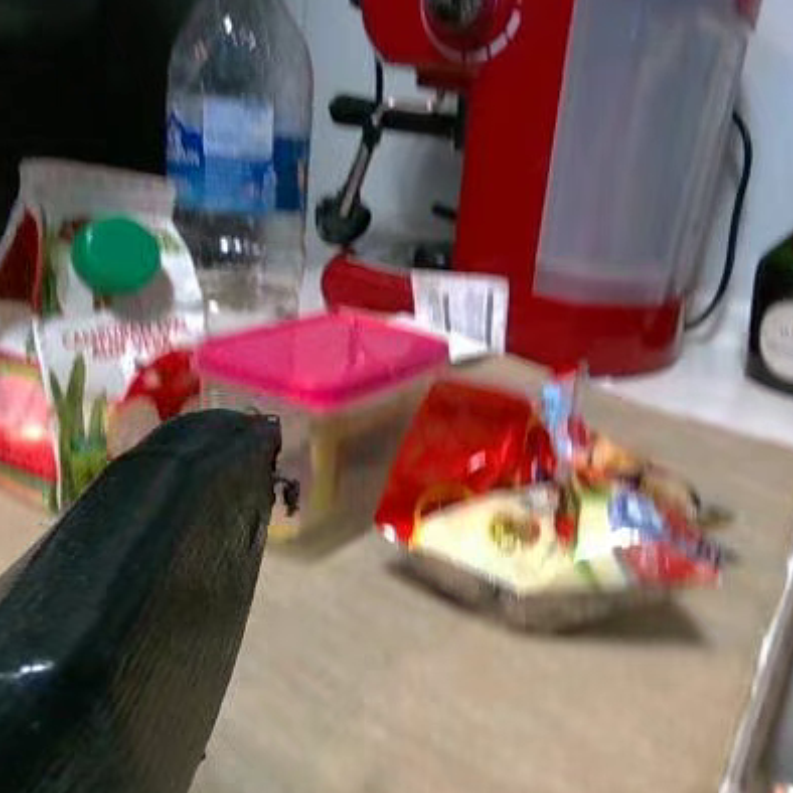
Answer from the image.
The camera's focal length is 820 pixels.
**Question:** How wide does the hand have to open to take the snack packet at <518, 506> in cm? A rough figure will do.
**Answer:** 9

